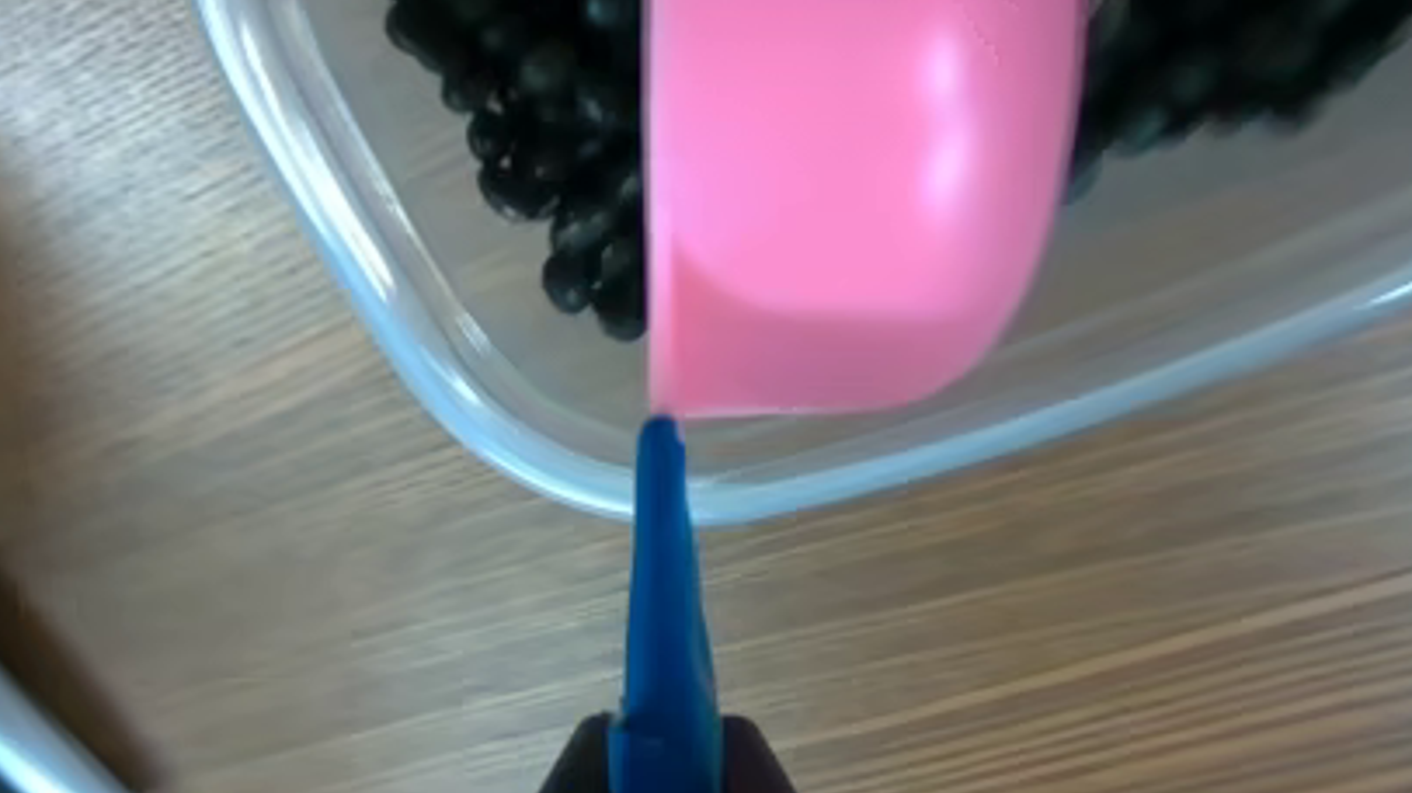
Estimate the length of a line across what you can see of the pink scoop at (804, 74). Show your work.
Actual size ≈ 3.8 cm
Opposite edges: (648, 74), (1079, 74)
Size in pixels = 1079 − 648 = 431 px
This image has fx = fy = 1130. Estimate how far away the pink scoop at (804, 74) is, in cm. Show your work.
Depth = focal length × actual size / size in pixels = 1130 × 3.8 / 431 = 10.0 cm
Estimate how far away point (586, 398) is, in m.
0.157
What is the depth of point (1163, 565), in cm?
23.0
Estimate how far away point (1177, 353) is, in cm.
13.5
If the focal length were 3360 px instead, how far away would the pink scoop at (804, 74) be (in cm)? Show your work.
Depth = focal length × actual size / size in pixels = 3360 × 3.8 / 431 = 29.6 cm
